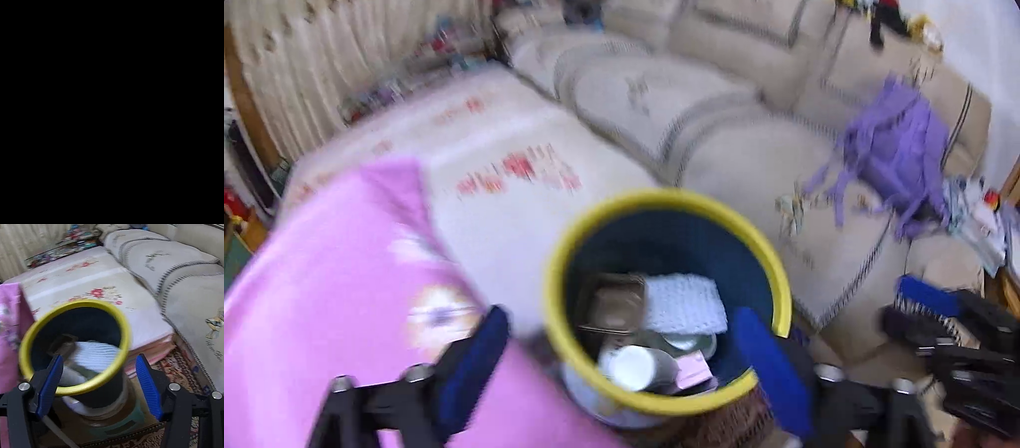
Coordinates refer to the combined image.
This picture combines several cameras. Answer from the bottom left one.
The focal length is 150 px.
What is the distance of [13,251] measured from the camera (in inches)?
78.22

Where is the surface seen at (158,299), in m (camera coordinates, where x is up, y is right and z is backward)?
(0.214, 0.285, -0.877)

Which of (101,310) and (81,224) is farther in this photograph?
(81,224)

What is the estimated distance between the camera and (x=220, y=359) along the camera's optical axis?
46.6cm

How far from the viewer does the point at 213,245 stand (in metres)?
0.797

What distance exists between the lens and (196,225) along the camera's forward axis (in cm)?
87.6

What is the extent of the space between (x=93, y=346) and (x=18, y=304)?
0.946ft

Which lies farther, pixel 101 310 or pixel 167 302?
pixel 167 302

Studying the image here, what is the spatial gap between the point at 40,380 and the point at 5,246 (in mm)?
2981

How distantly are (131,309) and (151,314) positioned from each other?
14.8 centimetres

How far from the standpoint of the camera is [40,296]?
4.511 ft

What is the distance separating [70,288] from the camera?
1.348 m

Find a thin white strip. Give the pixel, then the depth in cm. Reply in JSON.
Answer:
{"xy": [63, 436], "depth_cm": 54.0}

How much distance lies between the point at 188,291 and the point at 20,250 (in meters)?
2.754

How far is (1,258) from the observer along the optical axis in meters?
1.957

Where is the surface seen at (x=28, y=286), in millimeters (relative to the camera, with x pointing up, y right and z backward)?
(586, -1026, -1599)

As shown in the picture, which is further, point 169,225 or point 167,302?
point 169,225

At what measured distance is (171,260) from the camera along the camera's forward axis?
0.800 m
